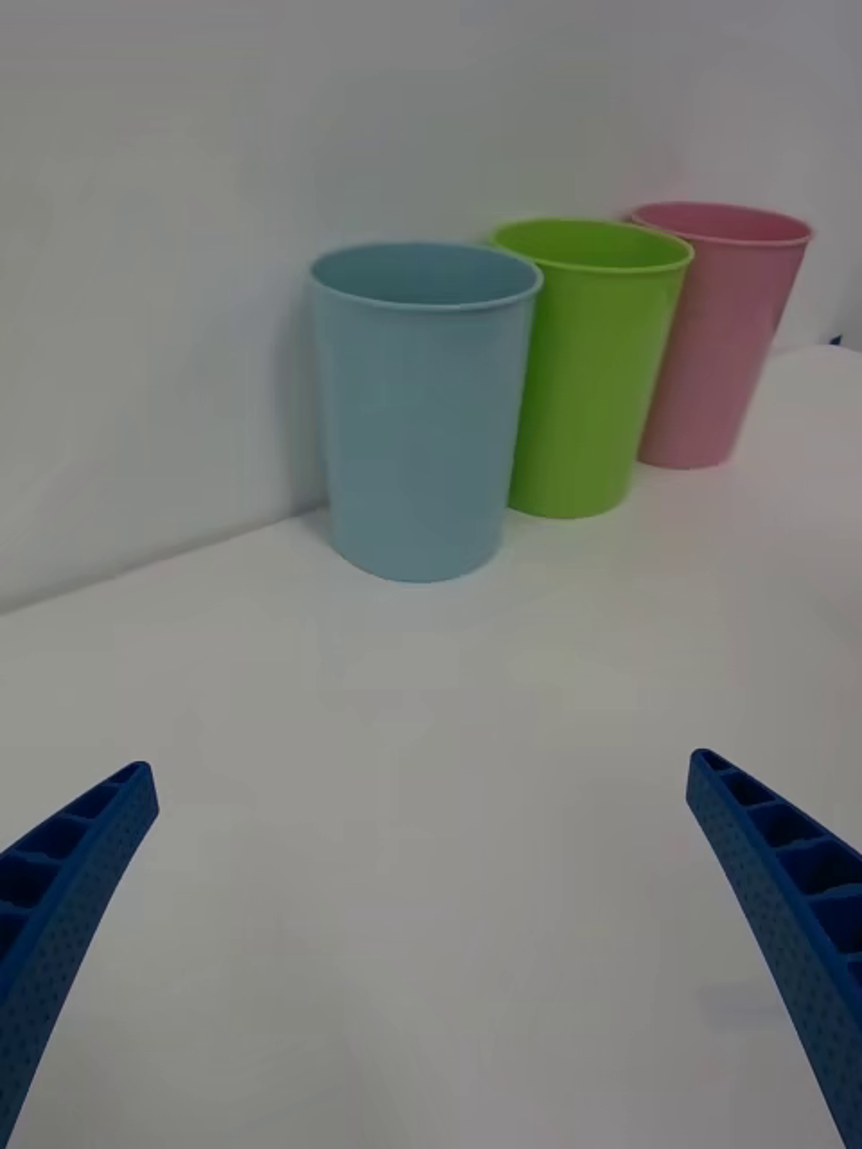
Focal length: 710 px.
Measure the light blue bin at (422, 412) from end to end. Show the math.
Physical size ≈ 26.4 cm
Endpoints: (426, 245), (426, 582)
Apparent size = 582 − 245 = 337 px
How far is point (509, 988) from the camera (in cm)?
32.4
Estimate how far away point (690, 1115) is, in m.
0.286
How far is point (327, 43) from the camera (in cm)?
45.6
